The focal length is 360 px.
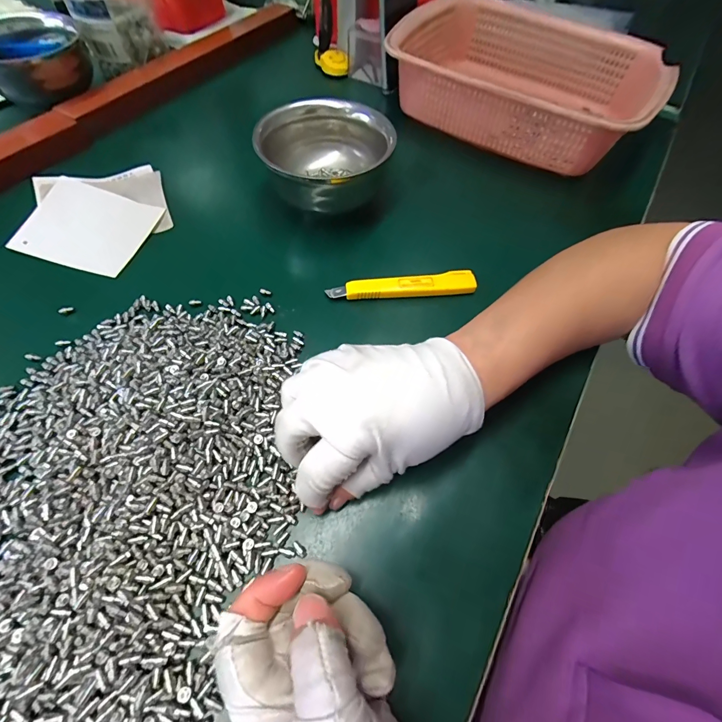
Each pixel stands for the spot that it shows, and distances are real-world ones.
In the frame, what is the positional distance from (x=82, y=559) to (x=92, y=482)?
0.143ft

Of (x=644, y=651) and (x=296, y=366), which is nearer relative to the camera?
(x=644, y=651)

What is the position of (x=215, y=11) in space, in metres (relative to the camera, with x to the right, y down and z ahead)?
(-0.212, -0.510, 0.527)

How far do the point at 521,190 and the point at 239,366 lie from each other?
0.401 metres

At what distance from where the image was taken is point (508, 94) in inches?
14.25

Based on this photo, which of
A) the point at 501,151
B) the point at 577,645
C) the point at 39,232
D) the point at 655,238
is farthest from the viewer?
the point at 501,151

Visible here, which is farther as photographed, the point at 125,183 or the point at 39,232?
the point at 125,183

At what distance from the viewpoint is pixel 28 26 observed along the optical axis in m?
0.421

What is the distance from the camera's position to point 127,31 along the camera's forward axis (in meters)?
0.452

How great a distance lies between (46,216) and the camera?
13.55 inches

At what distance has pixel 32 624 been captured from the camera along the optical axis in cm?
18.7

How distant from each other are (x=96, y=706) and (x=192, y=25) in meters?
0.739

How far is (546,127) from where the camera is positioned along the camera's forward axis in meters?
0.371

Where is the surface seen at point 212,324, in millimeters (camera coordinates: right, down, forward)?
(-120, -29, 291)

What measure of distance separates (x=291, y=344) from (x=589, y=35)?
1.888 ft

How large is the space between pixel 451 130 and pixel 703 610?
0.472 meters

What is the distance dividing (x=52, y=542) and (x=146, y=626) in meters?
0.073

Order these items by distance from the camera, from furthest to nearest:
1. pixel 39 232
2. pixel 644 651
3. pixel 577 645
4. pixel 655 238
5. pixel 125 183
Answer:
1. pixel 125 183
2. pixel 39 232
3. pixel 655 238
4. pixel 577 645
5. pixel 644 651

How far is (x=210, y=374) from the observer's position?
0.259m

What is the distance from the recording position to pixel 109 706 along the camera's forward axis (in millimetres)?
173

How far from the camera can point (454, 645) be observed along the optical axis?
0.683 feet

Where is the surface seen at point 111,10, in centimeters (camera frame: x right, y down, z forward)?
(-29.7, -41.8, 43.0)

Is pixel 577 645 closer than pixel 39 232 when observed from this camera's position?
Yes
